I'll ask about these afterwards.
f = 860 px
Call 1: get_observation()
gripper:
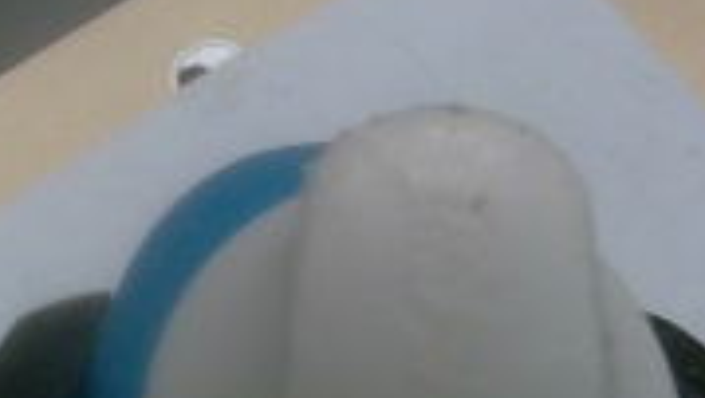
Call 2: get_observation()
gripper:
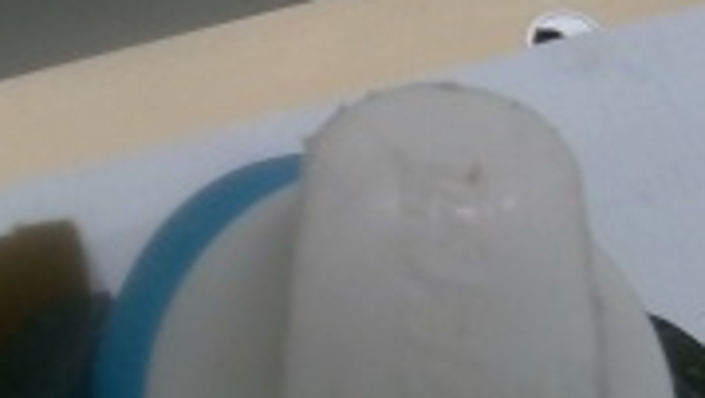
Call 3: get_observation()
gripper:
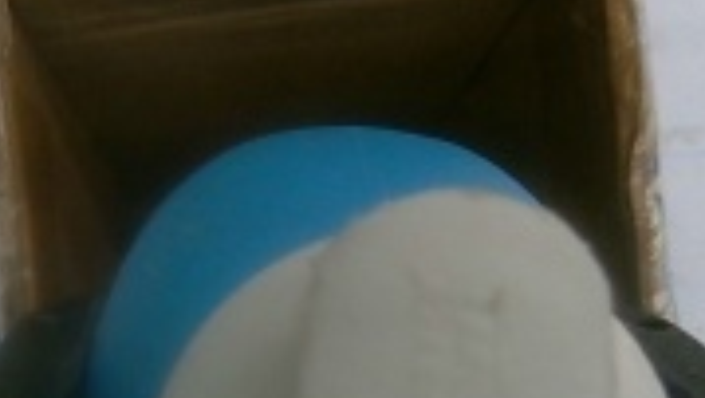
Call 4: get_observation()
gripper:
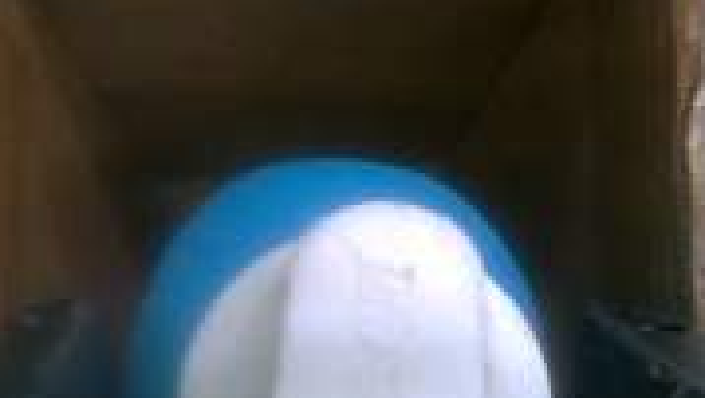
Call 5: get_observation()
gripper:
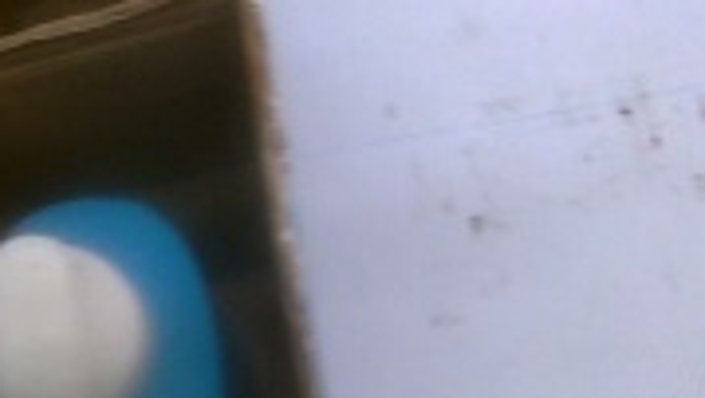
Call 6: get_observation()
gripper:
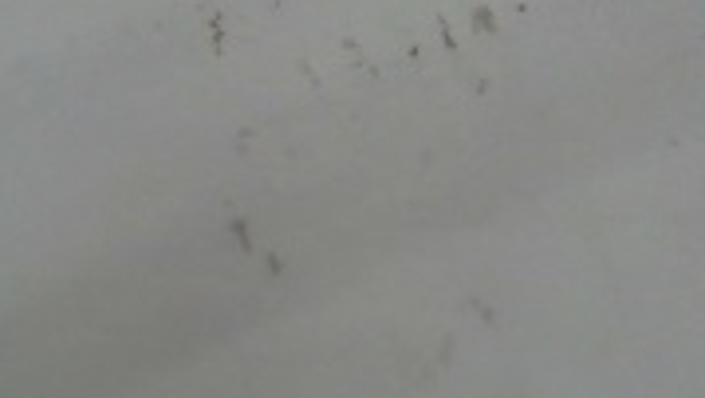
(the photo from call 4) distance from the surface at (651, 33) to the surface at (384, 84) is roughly 8 centimetres
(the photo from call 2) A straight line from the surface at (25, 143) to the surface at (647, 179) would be 40 centimetres long.
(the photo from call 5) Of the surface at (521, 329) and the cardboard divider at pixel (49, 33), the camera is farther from the surface at (521, 329).
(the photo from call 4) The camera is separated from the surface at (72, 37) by 16 centimetres.
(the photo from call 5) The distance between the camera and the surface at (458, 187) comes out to 36 centimetres.
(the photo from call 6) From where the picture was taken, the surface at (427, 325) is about 20 centimetres away.
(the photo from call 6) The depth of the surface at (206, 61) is 19 centimetres.
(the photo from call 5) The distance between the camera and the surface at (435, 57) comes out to 37 centimetres.
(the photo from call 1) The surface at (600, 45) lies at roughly 58 centimetres from the camera.
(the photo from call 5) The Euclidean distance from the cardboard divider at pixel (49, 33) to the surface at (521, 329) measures 22 centimetres.
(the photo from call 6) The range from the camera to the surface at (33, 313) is 18 centimetres.
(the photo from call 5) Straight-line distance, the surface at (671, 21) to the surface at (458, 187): 11 centimetres.
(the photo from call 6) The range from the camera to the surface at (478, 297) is 21 centimetres.
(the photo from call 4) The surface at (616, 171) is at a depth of 13 centimetres.
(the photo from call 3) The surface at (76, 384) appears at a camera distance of 8 centimetres.
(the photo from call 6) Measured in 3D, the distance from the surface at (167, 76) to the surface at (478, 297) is 9 centimetres.
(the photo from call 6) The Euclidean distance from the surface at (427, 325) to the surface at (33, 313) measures 9 centimetres.
